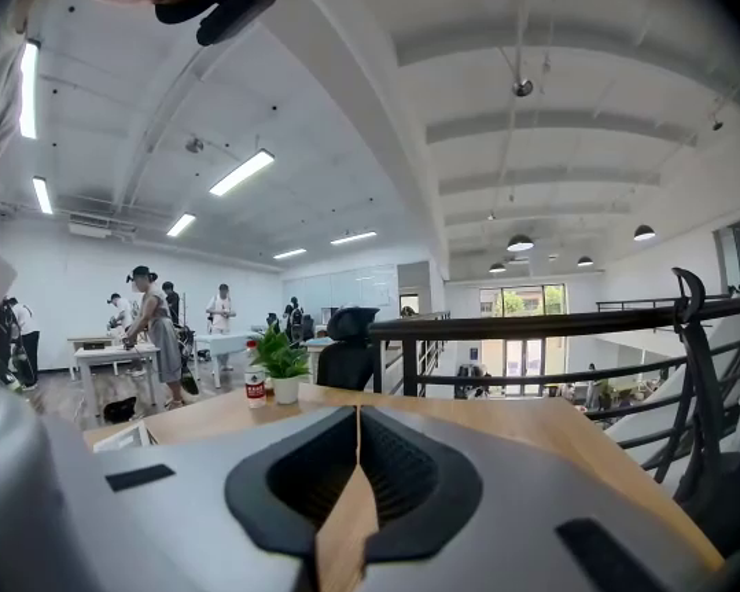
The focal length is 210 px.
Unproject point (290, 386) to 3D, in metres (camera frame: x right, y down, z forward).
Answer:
(-0.275, 0.315, 0.654)

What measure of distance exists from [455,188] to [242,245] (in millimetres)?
5884

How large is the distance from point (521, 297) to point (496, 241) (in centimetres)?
221.5

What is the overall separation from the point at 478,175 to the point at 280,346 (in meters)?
4.834

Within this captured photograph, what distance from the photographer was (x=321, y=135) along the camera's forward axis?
2.654 metres

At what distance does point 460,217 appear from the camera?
536.6cm

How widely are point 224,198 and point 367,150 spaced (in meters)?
3.245

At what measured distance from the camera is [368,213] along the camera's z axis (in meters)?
5.363

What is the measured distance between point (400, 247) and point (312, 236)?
2.982 metres

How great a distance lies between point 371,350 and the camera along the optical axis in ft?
3.440

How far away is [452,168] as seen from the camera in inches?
141.60

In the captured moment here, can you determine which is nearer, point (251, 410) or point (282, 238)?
point (251, 410)

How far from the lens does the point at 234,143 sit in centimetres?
241.3

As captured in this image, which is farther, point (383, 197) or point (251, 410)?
point (383, 197)

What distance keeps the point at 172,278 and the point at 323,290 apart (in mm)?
4259

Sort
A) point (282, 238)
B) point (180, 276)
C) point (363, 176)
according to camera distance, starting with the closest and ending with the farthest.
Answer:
point (363, 176), point (180, 276), point (282, 238)

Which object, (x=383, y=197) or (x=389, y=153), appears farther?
(x=383, y=197)

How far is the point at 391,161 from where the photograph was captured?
1.401m

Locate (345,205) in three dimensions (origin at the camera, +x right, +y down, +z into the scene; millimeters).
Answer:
(-593, -2242, 4897)

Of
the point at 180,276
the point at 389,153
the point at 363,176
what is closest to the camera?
the point at 389,153

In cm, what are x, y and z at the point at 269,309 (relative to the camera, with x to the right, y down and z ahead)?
(-334.0, 44.3, 647.8)

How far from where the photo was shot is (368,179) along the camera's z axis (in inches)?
153.58

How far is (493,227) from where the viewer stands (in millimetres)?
5726
